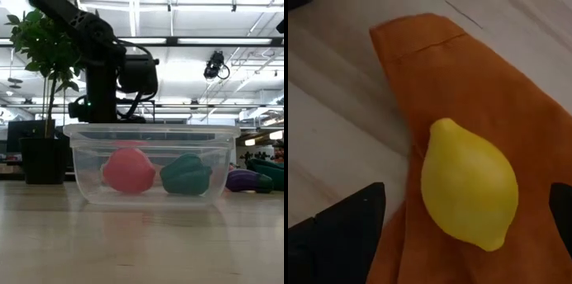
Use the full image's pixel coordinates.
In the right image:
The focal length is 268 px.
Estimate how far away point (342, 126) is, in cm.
13.7
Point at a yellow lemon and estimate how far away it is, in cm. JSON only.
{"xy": [469, 183], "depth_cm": 11.1}
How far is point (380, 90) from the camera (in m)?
0.142
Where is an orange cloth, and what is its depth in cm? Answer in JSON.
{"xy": [541, 107], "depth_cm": 13.7}
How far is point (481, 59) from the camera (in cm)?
13.0
